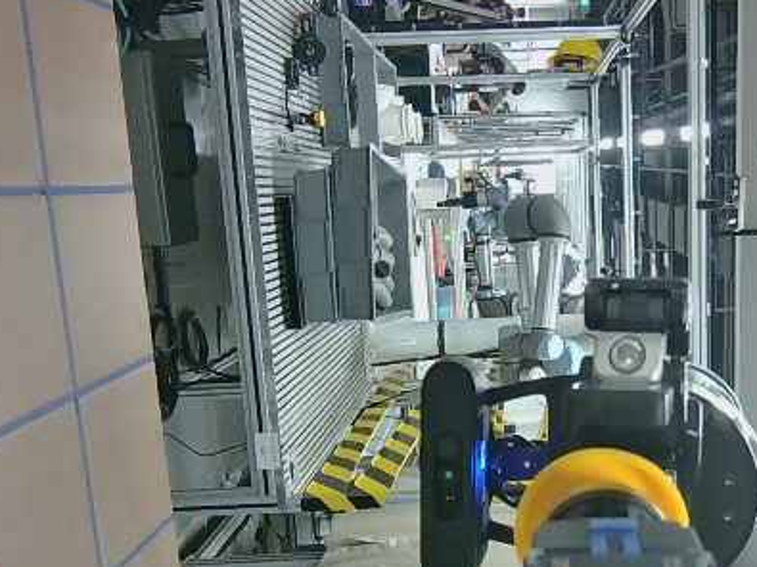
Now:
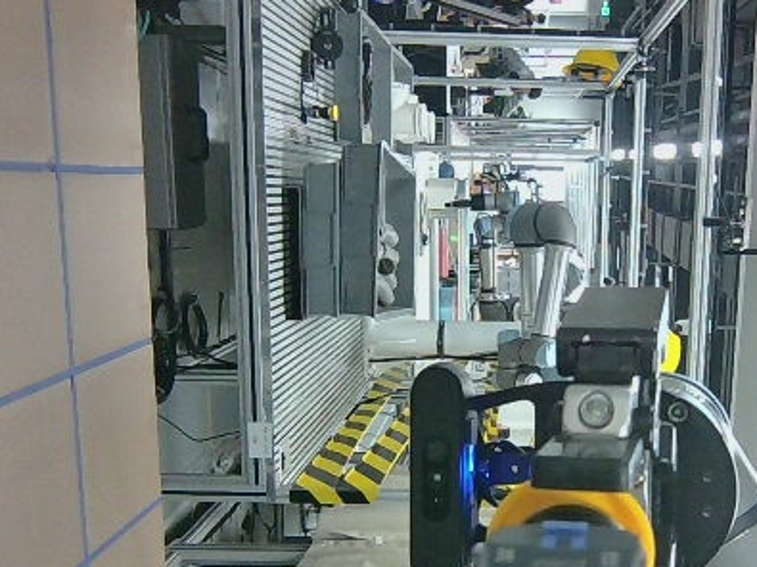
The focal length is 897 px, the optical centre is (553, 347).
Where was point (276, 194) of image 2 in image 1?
[268, 204]
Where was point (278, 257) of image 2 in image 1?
[274, 267]
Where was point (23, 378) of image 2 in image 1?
[28, 403]
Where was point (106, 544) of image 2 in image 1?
[121, 565]
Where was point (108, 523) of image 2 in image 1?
[122, 544]
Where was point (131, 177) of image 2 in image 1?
[121, 195]
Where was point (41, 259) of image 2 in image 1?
[37, 283]
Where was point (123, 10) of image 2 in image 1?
[103, 28]
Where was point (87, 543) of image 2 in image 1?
[102, 564]
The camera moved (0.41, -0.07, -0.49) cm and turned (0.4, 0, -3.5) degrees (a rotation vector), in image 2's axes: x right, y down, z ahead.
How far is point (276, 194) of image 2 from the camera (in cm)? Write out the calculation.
Match in image 1: (268, 204)
Lens distortion: small
With the camera's turn undone = (268, 204) rotated by (-0.4, 0, 3.5) degrees = (277, 193)
Parallax in x = 277 - 276 = 1 px, too small to triangulate
Depth by eye ≈ 182.8 cm
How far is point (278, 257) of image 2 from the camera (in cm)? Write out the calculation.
Match in image 1: (274, 267)
Lens distortion: small
With the camera's turn undone = (274, 267) rotated by (-0.4, 0, 3.5) degrees = (279, 256)
Parallax in x = 279 - 278 = 1 px, too small to triangulate
Depth by eye ≈ 182.4 cm
